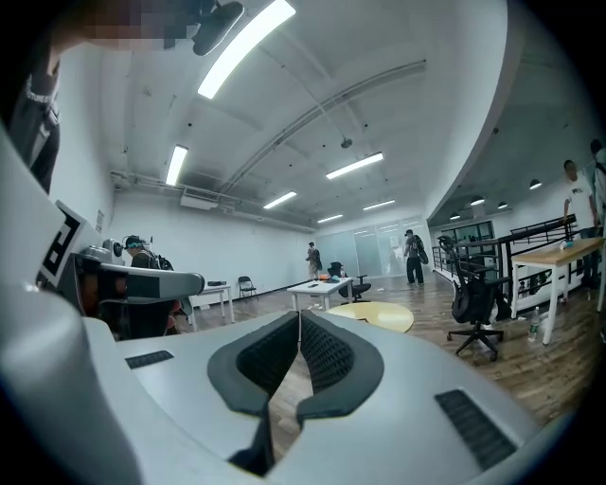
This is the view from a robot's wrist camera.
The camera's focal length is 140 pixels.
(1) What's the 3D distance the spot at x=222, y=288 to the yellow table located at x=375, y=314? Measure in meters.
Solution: Somewhere around 2.64 m.
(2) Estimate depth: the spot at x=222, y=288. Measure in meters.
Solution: It's 2.50 m away.
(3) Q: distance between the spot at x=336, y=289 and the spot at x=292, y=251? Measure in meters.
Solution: That's roughly 4.89 m.
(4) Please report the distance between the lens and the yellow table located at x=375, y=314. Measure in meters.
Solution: Approximately 0.81 m.
